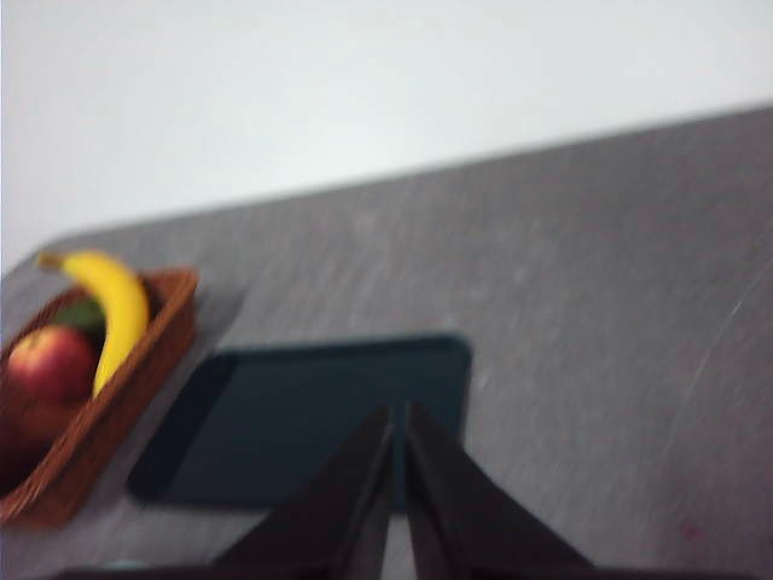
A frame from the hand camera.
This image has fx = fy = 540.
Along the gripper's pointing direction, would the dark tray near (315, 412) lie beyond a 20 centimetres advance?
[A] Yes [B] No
A
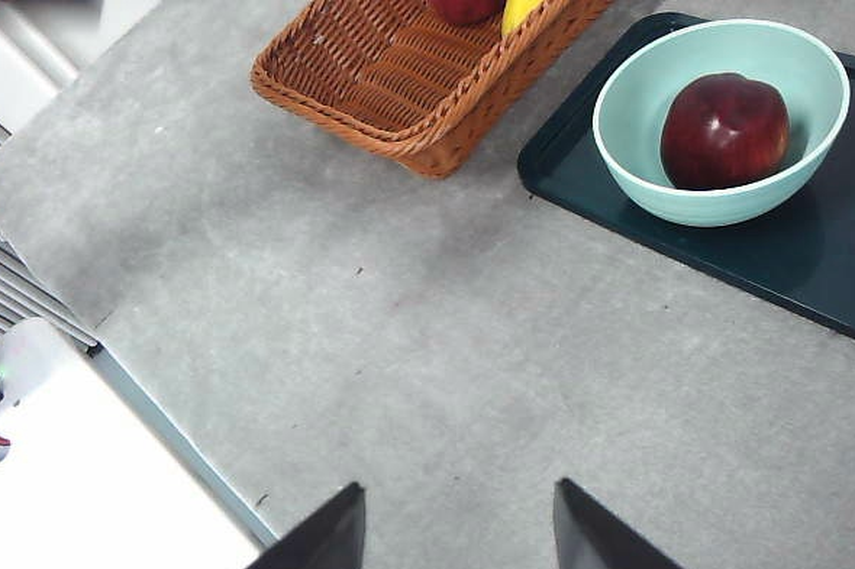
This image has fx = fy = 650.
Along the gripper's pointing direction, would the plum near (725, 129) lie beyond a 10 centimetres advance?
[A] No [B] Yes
B
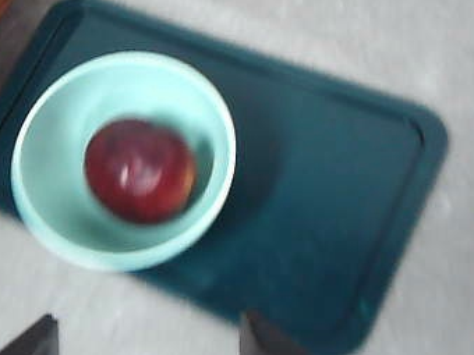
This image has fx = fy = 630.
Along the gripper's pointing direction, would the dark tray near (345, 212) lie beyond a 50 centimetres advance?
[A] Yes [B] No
B
